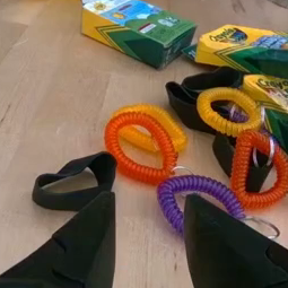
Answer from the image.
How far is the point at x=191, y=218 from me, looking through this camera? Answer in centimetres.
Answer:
The estimated depth of the point at x=191, y=218 from the camera is 9.6 centimetres.
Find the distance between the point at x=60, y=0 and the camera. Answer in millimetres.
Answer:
The estimated depth of the point at x=60, y=0 from the camera is 494 millimetres.
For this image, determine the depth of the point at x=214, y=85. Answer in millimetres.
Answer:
The distance between the lens and the point at x=214, y=85 is 370 millimetres.
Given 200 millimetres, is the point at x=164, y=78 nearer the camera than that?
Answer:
No
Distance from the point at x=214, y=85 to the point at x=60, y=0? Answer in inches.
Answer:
The Euclidean distance from the point at x=60, y=0 to the point at x=214, y=85 measures 10.3 inches.
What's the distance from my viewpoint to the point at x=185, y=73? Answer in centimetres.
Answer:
The depth of the point at x=185, y=73 is 41.9 centimetres.
